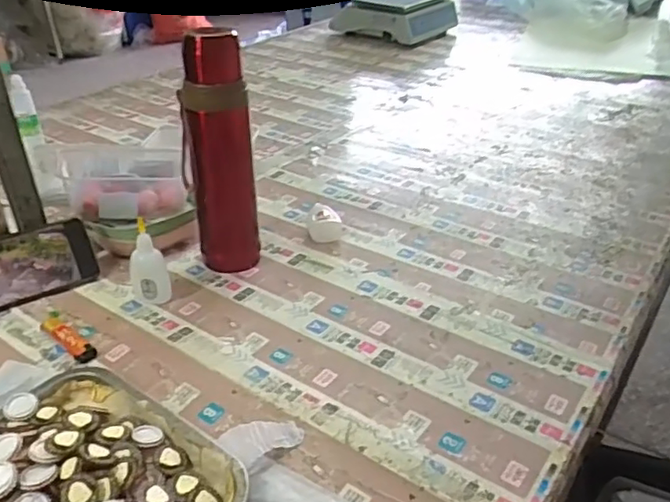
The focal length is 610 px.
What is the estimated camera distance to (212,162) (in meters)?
0.681

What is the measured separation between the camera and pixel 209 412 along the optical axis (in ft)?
1.797

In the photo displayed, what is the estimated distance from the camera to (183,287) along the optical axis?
28.26 inches

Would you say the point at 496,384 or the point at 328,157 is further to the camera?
the point at 328,157

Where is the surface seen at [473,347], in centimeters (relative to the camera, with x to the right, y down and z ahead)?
(14.1, 9.9, 62.1)

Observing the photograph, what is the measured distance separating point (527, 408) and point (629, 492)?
0.871 ft

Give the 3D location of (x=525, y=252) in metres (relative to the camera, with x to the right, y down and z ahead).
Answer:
(0.246, 0.002, 0.789)

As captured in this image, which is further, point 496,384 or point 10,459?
point 496,384

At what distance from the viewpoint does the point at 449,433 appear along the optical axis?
0.526 metres

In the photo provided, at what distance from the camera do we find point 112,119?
1.225 m

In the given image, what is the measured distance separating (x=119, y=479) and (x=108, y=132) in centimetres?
83.6

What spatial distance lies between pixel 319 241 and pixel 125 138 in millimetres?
520

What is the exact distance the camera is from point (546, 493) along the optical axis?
1.546 ft

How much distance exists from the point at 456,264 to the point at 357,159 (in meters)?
0.356

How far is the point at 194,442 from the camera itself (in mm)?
498

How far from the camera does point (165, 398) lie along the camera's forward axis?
0.564 m

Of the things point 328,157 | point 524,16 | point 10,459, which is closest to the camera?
point 10,459

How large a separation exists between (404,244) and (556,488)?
0.387m

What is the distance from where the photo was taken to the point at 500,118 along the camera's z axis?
1236 mm

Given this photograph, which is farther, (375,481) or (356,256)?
(356,256)

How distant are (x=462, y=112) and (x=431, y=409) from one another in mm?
855

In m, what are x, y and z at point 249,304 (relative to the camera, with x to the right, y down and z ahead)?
(-0.095, 0.060, 0.684)

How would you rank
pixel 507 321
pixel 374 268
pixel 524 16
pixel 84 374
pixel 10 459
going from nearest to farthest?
pixel 10 459, pixel 84 374, pixel 507 321, pixel 374 268, pixel 524 16
